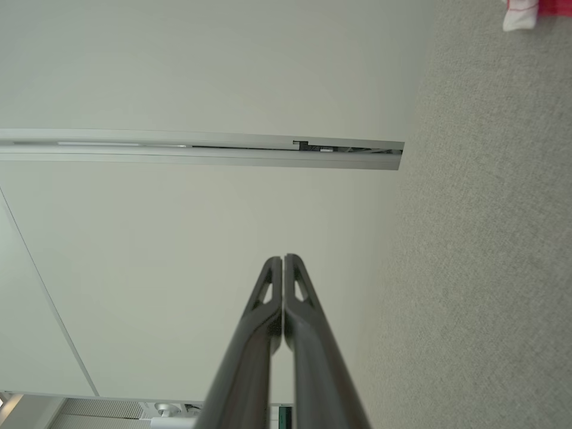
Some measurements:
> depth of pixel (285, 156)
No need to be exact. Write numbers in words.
sixty-nine centimetres
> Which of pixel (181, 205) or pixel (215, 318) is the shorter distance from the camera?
pixel (181, 205)
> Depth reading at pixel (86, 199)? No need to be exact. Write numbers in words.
seventy-two centimetres
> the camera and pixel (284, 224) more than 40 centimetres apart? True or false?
true
